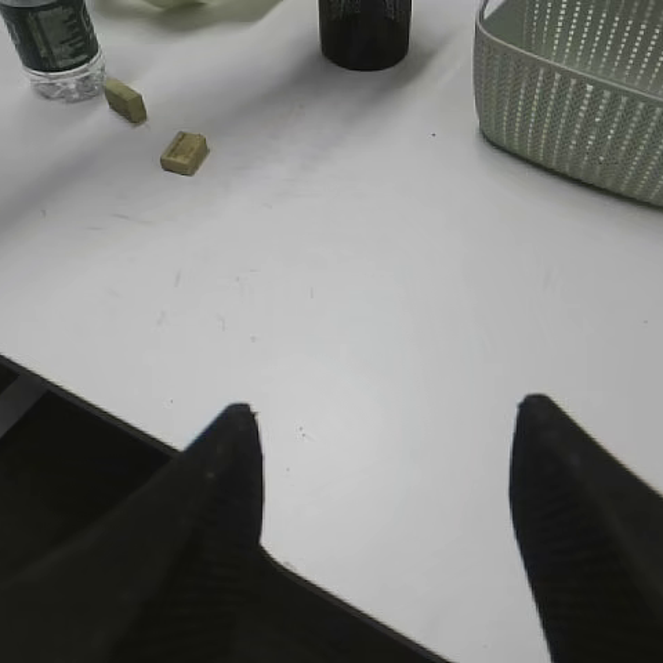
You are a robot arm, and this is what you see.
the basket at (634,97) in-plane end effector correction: 6 inches to the right / 1 inch up
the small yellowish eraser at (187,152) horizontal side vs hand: Left
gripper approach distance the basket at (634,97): 13 inches
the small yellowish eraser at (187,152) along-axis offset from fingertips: 15 inches
